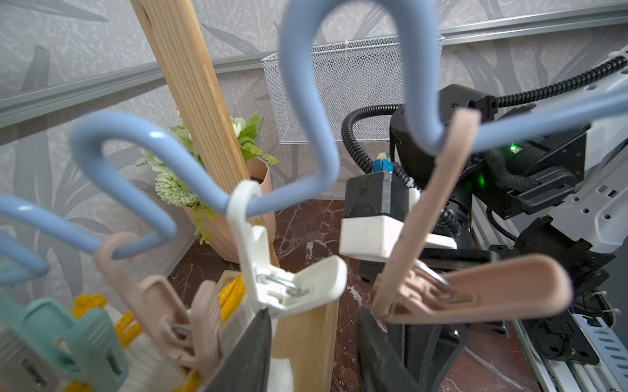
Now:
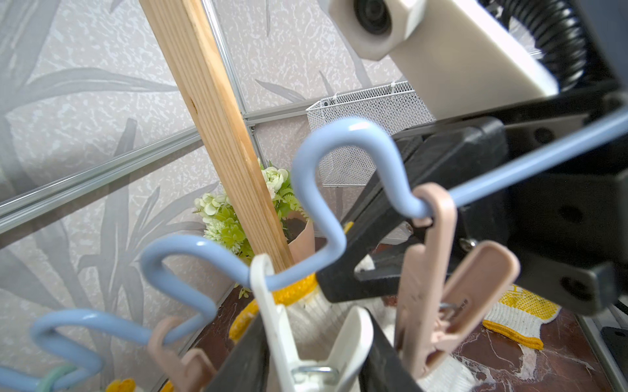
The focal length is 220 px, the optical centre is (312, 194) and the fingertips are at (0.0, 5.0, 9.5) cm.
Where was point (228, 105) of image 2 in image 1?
[188, 18]
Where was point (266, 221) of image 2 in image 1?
[231, 155]
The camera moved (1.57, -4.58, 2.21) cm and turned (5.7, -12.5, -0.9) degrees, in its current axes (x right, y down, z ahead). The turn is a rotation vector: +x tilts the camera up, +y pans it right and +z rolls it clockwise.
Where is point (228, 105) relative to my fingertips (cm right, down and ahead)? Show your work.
Same point in image 1: (188, 18)
Lens distortion: small, but non-square pixels can throw off triangulation
Depth by eye ≈ 19.1 cm
Right of the camera ≈ -7.4 cm
Down from the camera ≈ -7.3 cm
Offset = (right, down, depth) - fingertips = (-7.4, -7.3, 19.1) - (0.0, 5.0, 9.5) = (-7.4, -12.3, 9.6) cm
Would the fingertips close on that exact spot? no
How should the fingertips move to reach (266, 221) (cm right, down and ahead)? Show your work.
Same point in image 1: (231, 155)
Lens distortion: small, but non-square pixels can throw off triangulation
Depth by eye ≈ 24.6 cm
Right of the camera ≈ -5.2 cm
Down from the camera ≈ 2.8 cm
Offset = (right, down, depth) - fingertips = (-5.2, 2.8, 24.6) - (0.0, 5.0, 9.5) = (-5.2, -2.2, 15.1) cm
Would the fingertips close on that exact spot? no
